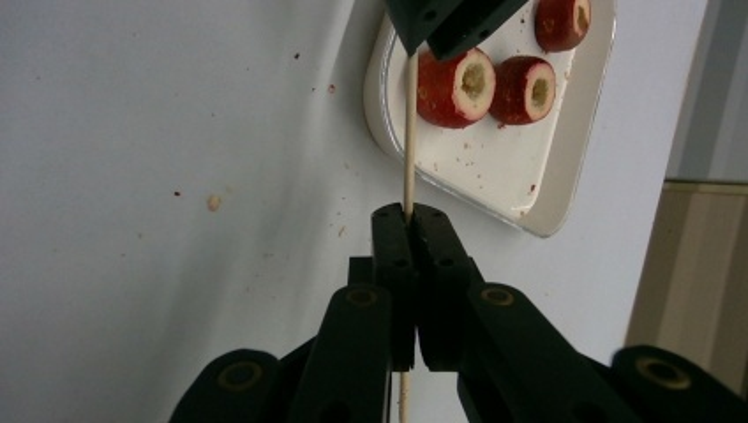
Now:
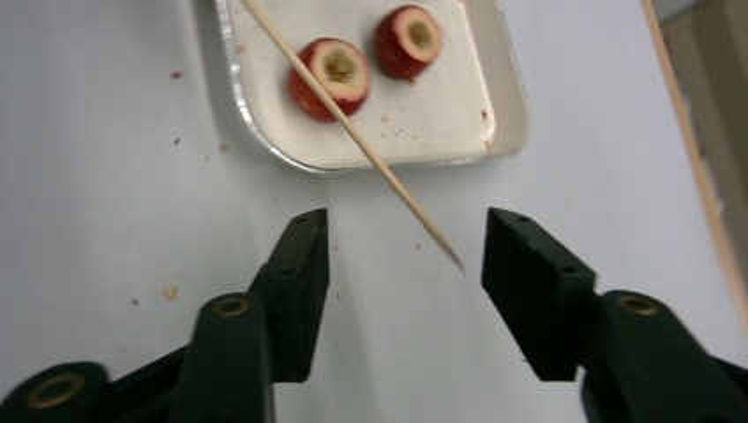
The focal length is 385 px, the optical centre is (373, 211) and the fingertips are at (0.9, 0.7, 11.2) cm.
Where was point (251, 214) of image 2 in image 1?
[321, 167]
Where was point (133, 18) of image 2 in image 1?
out of view
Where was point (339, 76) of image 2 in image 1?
[465, 88]
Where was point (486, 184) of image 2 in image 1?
[509, 249]
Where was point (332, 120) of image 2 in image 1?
[434, 122]
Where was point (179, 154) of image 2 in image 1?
[292, 69]
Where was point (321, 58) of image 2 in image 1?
[466, 64]
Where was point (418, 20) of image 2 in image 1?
[546, 80]
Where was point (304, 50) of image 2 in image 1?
[466, 49]
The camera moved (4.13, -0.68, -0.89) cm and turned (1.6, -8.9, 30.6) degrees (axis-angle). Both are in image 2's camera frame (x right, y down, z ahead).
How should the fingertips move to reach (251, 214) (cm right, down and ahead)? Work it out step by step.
Match in image 1: (321, 167)
Lens distortion: small
Corrected for the turn = (321, 167) rotated by (-1.6, 8.9, -30.6) degrees = (366, 194)
Shift in x = 366 - 251 = 115 px
Pixels from centre = 366 - 373 = -7 px
Depth = (focal length * move right - pixels from centre * move ahead) / shift = (385 * 4.13 - (-7) * (-0.89)) / 115 = (1590.05 - 6.23) / 115 = 1583.82 / 115 = 13.8 cm
Right of the camera = (x - centre x) * depth / focal length = (251 - 373) * 13.8 / 385 = -4.4 cm
Down from the camera = (y - centre y) * depth / focal length = (214 - 211) * 13.8 / 385 = 0.1 cm
From the fingertips = (right, down, depth) - fingertips = (-4.4, 0.1, 13.8) - (0.9, 0.7, 11.2) = (-5.3, -0.6, 2.6) cm
If I closed now, would that point be between the fingertips? no
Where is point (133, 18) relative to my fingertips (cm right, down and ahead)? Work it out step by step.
Match in image 1: out of view, so can't triangulate
Depth ≈ 13.1 cm
Right of the camera = (x - centre x) * depth / focal length = (133 - 373) * 13.1 / 385 = -8.2 cm
Down from the camera = (y - centre y) * depth / focal length = (18 - 211) * 13.1 / 385 = -6.6 cm
From the fingertips = (right, down, depth) - fingertips = (-8.2, -6.6, 13.1) - (0.9, 0.7, 11.2) = (-9.1, -7.3, 1.9) cm
If I closed now, would that point be between the fingertips? no
